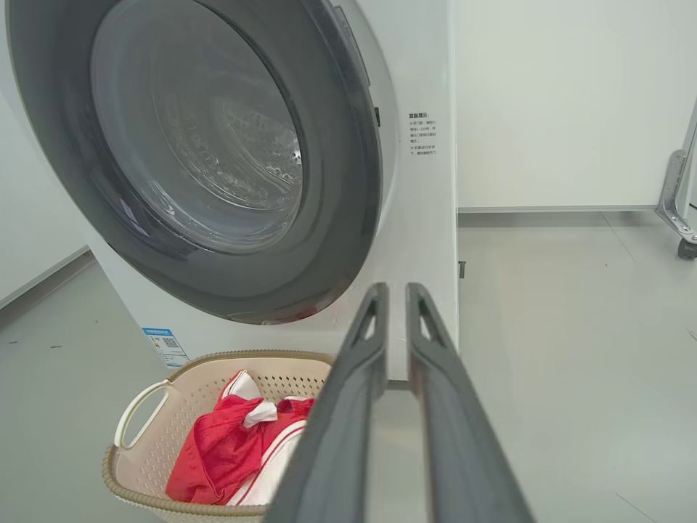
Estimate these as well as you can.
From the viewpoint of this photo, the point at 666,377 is 53 centimetres away.
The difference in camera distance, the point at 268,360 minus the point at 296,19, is 24 centimetres.
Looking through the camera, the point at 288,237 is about 43 centimetres away.
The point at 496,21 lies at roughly 77 centimetres from the camera.
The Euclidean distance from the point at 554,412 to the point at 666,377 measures 22 centimetres.
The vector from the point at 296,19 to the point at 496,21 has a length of 67 centimetres.
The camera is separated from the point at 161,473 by 47 centimetres.
